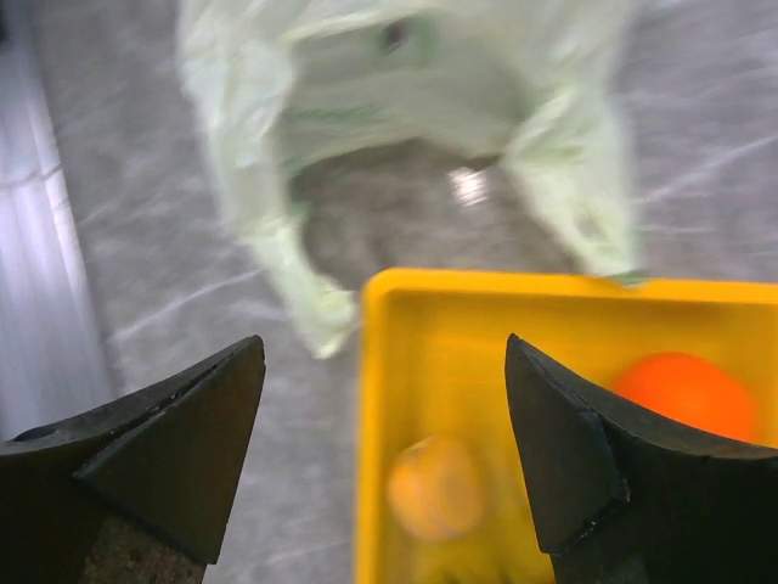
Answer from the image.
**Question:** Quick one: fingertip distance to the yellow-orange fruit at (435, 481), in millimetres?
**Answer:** 169 millimetres.

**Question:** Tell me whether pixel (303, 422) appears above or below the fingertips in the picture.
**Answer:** Below.

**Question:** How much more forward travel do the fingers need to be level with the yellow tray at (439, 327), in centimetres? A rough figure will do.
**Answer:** 11 centimetres.

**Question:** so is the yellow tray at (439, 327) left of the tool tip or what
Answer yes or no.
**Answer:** No.

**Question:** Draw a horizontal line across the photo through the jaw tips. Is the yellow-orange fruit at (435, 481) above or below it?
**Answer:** Below.

